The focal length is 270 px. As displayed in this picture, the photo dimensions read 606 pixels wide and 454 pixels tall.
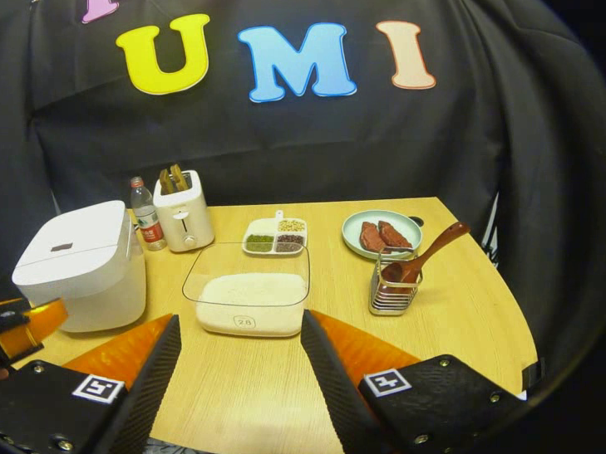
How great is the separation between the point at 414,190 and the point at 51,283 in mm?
1054

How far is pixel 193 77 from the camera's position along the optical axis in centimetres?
64.6

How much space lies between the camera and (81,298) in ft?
0.99

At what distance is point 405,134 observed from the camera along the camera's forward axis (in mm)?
807

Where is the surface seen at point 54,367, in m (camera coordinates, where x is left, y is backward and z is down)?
(0.083, -0.051, 0.063)

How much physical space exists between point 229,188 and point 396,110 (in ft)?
2.12

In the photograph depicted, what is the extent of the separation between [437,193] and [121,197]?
1180 millimetres

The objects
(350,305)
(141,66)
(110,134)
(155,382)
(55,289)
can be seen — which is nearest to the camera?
(155,382)

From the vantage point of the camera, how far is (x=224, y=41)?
59.9cm

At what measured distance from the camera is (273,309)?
0.39 metres

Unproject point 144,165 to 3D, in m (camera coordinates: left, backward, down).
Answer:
(0.533, -0.769, -0.238)

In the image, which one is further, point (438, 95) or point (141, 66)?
point (438, 95)

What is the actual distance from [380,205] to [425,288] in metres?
0.37

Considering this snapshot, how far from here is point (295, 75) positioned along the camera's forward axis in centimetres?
69.6

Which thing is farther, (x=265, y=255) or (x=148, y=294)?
(x=265, y=255)

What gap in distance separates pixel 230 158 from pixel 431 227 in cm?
66.0

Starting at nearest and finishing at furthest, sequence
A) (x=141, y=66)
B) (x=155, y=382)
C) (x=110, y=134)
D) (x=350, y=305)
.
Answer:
(x=155, y=382)
(x=350, y=305)
(x=141, y=66)
(x=110, y=134)

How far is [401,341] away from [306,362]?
16.1cm

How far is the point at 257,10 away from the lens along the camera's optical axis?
553 mm

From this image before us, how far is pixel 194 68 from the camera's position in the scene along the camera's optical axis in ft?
2.06

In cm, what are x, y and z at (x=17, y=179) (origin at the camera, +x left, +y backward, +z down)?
(98.1, -50.8, -17.2)

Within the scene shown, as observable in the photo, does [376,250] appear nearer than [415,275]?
No

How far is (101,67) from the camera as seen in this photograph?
1.739 ft
